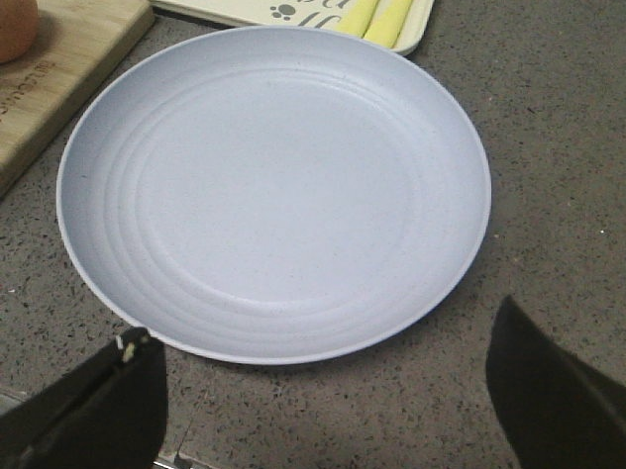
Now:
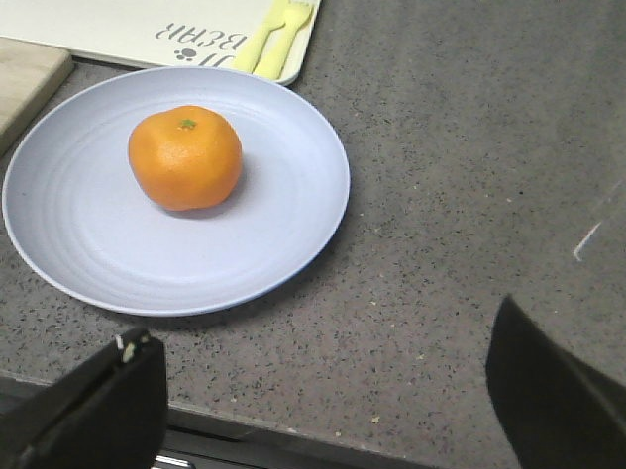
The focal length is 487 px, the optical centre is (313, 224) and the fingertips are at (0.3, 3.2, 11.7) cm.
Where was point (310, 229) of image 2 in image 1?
[430, 253]
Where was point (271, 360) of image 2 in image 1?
[372, 432]
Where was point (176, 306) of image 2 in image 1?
[255, 346]
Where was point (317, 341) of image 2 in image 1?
[433, 413]
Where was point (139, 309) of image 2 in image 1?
[210, 350]
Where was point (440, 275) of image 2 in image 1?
[604, 334]
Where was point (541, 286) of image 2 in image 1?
out of view
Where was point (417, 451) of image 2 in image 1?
out of view
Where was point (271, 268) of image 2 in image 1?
[377, 302]
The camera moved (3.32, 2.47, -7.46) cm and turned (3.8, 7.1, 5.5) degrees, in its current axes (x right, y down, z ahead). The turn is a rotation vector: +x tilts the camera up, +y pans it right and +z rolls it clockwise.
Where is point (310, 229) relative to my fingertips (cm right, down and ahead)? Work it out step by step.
In image 1: (430, 253)
Lens distortion: small
With the camera's turn undone = (430, 253) rotated by (-3.8, -7.1, -5.5) degrees = (372, 276)
Parallax in x = 372 − 310 = 62 px
Pixels from centre = 372 − 313 = 59 px
Depth = (focal length × move right − pixels from centre × move ahead) ÷ parallax = (487 × 3.32 − 59 × (-7.46)) ÷ 62 = (1616.84 − (-440.14)) ÷ 62 = 2056.98 ÷ 62 = 33.2 cm
Right of the camera = (x − centre x) × depth ÷ focal length = (310 − 313) × 33.2 ÷ 487 = -0.2 cm
Down from the camera = (y − centre y) × depth ÷ focal length = (229 − 224) × 33.2 ÷ 487 = 0.3 cm
Offset = (right, down, depth) − fingertips = (-0.2, 0.3, 33.2) − (0.3, 3.2, 11.7) = (-0.5, -2.9, 21.5) cm
If I closed now, would that point be between the fingertips? no
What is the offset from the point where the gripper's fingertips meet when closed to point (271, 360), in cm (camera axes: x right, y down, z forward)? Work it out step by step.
In image 1: (372, 432)
Lens distortion: small
With the camera's turn undone = (372, 432) rotated by (-3.8, -7.1, -5.5) degrees = (334, 465)
Parallax in y = 465 − 360 = 105 px
Pixels from centre = 465 − 224 = 241 px
Depth = (focal length × move down − pixels from centre × move ahead) ÷ parallax = (487 × 2.47 − 241 × (-7.46)) ÷ 105 = (1202.89 − (-1797.86)) ÷ 105 = 3000.75 ÷ 105 = 28.6 cm
Right of the camera = (x − centre x) × depth ÷ focal length = (271 − 313) × 28.6 ÷ 487 = -2.5 cm
Down from the camera = (y − centre y) × depth ÷ focal length = (360 − 224) × 28.6 ÷ 487 = 8.0 cm
Offset = (right, down, depth) − fingertips = (-2.5, 8.0, 28.6) − (0.3, 3.2, 11.7) = (-2.8, 4.8, 16.9) cm
If I closed now, would that point be between the fingertips? no
